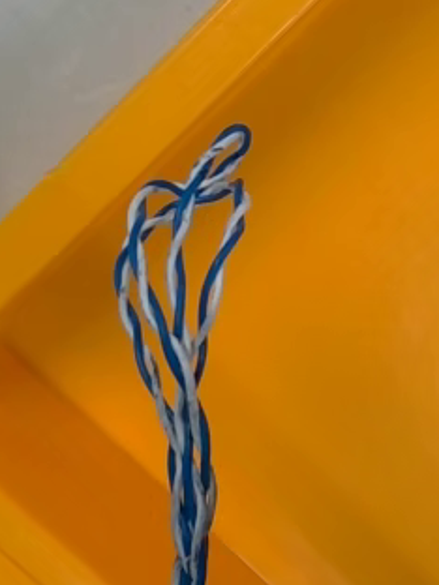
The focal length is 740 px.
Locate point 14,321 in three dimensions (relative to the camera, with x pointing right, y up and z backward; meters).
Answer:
(-0.075, -0.011, -0.267)

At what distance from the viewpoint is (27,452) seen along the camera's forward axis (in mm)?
236

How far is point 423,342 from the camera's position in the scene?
267 millimetres

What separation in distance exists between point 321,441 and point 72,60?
162 millimetres

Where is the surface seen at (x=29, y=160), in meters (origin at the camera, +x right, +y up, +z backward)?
(-0.065, 0.045, -0.252)

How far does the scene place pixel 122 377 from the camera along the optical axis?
27.3cm

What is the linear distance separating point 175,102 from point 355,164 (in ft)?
0.293

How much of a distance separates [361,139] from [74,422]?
0.466 ft

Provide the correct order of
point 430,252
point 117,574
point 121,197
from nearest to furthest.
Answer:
point 121,197, point 117,574, point 430,252

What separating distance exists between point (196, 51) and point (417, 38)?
9.5 centimetres

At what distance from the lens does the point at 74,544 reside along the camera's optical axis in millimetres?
223

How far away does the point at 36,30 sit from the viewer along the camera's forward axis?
24.0 centimetres

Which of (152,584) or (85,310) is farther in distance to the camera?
(85,310)

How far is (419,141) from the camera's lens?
0.249 meters

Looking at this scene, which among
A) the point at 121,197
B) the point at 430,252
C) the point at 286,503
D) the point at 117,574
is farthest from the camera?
the point at 286,503

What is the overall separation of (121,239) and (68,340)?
0.043m

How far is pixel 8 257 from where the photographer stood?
0.632 ft

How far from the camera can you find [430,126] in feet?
0.811

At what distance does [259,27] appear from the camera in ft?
0.578

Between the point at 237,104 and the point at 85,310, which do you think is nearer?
the point at 237,104

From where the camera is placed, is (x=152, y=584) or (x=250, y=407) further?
(x=250, y=407)

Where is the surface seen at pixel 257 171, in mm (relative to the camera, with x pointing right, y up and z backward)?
(13, 41, -252)

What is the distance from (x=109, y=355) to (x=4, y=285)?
3.21 inches
